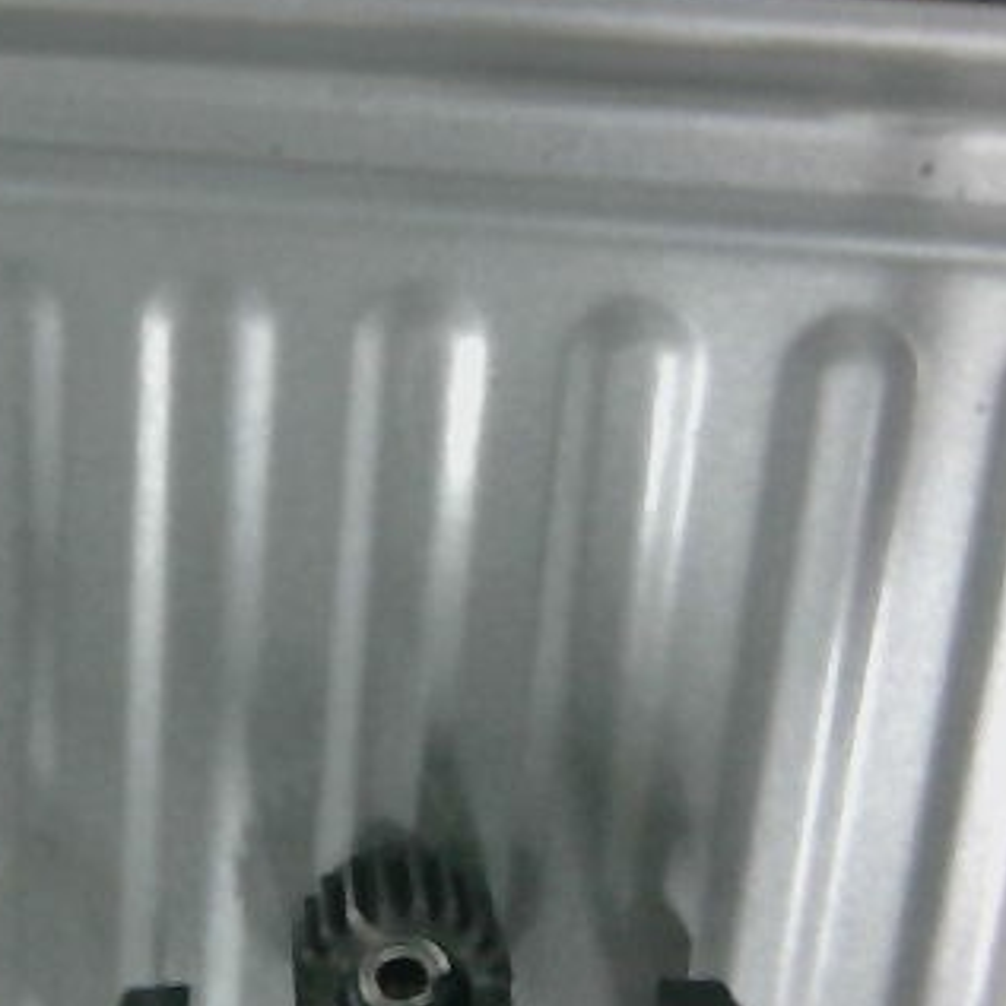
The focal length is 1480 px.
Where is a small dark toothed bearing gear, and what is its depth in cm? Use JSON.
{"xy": [404, 966], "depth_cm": 14.8}
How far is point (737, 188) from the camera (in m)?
0.135
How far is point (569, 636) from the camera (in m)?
0.146
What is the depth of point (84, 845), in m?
0.154
